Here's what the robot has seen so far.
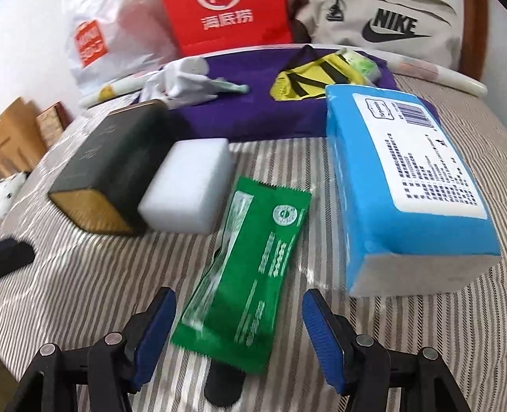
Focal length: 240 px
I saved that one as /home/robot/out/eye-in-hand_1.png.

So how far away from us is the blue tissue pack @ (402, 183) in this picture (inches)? From the lens, the blue tissue pack @ (402, 183) is about 3.9 inches away.
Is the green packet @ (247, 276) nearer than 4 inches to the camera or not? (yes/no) no
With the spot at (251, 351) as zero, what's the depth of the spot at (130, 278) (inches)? The difference in camera distance, the spot at (130, 278) minus the spot at (251, 351), is 1.8 inches.
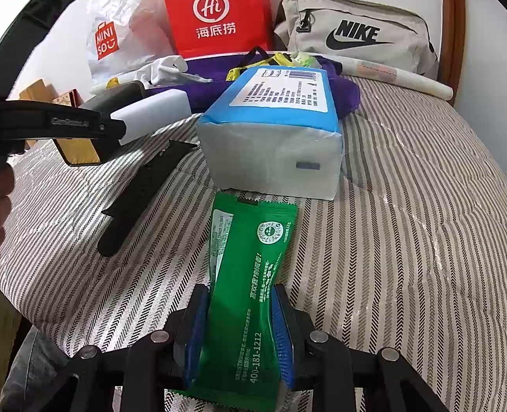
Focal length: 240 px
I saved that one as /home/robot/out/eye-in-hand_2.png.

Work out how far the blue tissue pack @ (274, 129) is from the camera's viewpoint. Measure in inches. In this image, the depth of the blue tissue pack @ (274, 129) is roughly 5.2 inches.
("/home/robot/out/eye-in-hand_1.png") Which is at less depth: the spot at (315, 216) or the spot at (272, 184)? Of the spot at (315, 216) and the spot at (272, 184), the shallower in depth is the spot at (315, 216).
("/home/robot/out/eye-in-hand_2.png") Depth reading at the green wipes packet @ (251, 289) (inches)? The camera sees the green wipes packet @ (251, 289) at a depth of 4.6 inches.
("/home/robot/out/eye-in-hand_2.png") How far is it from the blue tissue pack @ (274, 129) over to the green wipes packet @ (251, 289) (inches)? Straight-line distance, the blue tissue pack @ (274, 129) to the green wipes packet @ (251, 289): 3.5 inches.
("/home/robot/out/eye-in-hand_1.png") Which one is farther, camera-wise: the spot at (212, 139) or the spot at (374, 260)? Between the spot at (374, 260) and the spot at (212, 139), the one that lies farther from the camera is the spot at (212, 139).
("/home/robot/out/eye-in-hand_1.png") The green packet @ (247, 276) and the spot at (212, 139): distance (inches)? The green packet @ (247, 276) and the spot at (212, 139) sit about 4.6 inches from each other.
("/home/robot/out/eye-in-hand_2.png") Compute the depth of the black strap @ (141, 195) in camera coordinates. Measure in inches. Looking through the camera, the black strap @ (141, 195) is about 7.3 inches away.
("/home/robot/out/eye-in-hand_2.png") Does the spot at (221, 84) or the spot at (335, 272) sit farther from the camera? Depth comparison of the spot at (221, 84) and the spot at (335, 272): the farther is the spot at (221, 84).
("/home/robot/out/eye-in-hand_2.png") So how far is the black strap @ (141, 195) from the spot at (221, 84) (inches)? Measured in 3D, the distance from the black strap @ (141, 195) to the spot at (221, 84) is 6.8 inches.
